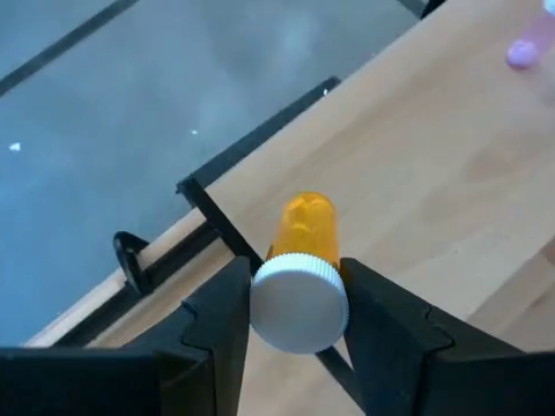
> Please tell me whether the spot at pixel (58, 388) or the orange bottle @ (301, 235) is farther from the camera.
Farther: the orange bottle @ (301, 235)
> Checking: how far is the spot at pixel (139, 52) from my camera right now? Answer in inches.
58.8 inches, roughly.
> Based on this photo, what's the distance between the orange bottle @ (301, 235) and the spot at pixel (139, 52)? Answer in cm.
~161.8 centimeters
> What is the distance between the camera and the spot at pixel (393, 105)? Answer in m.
Looks like 0.309 meters.
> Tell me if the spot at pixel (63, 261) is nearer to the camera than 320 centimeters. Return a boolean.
True
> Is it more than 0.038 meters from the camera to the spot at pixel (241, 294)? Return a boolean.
True
